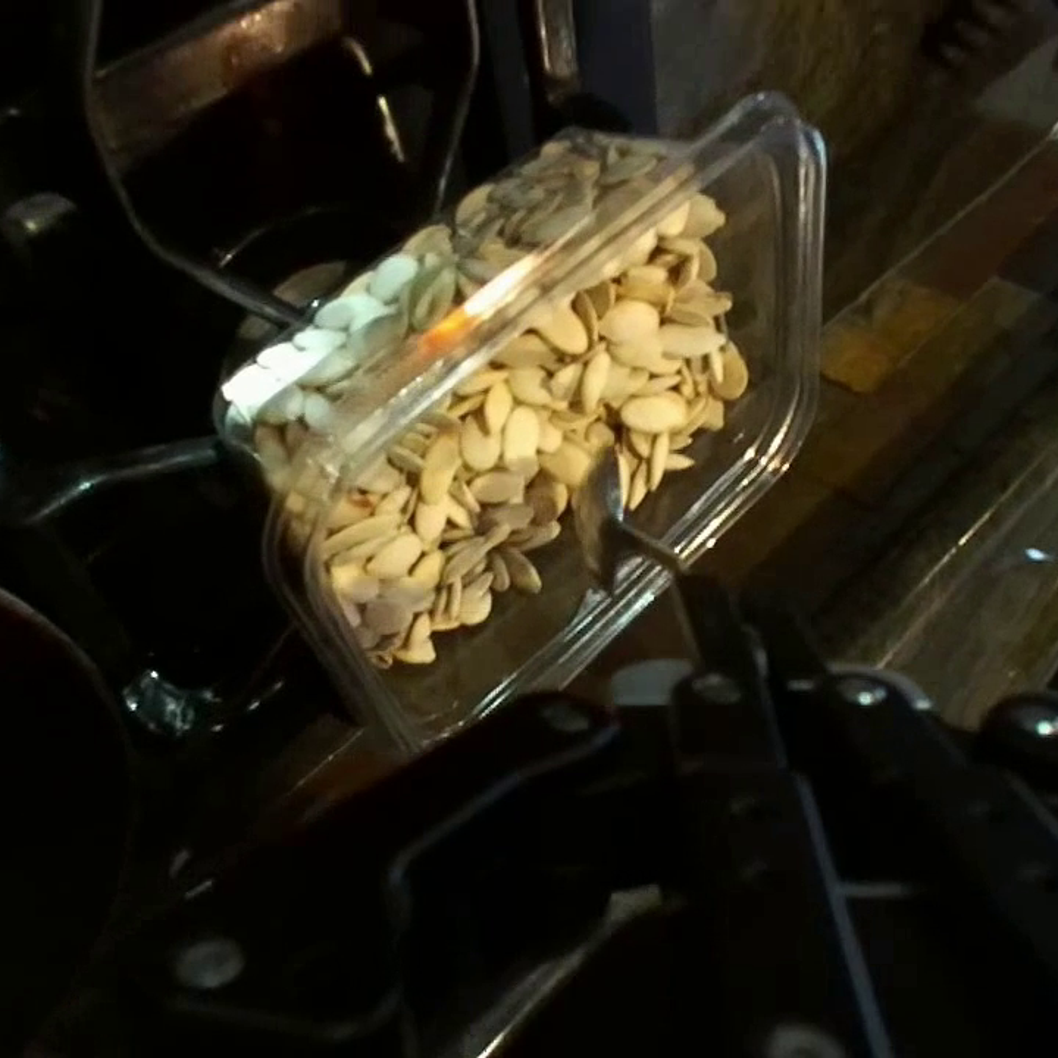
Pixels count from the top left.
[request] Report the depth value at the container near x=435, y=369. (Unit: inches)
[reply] 10.2 in.
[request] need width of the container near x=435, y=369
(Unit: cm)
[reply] 17.8 cm.
